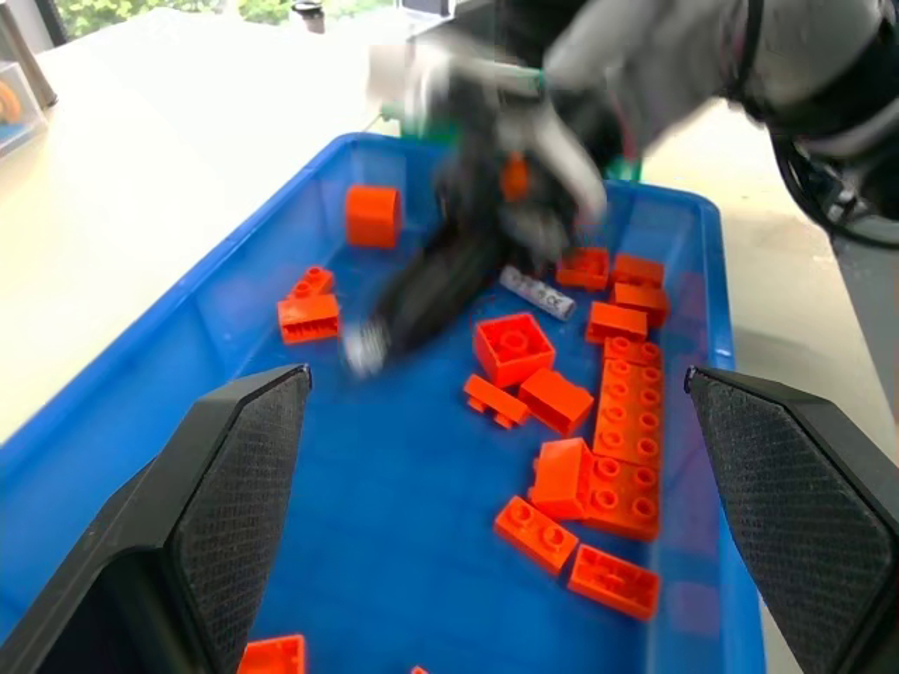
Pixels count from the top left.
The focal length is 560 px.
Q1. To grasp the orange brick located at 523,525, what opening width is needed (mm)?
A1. Approx. 16 millimetres

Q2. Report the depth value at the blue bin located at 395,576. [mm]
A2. Approx. 214 millimetres

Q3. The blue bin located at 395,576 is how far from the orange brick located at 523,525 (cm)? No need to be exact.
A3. Approx. 5 centimetres

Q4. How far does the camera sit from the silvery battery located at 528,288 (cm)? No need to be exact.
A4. Approx. 33 centimetres

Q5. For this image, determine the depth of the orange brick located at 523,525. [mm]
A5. Approx. 216 millimetres

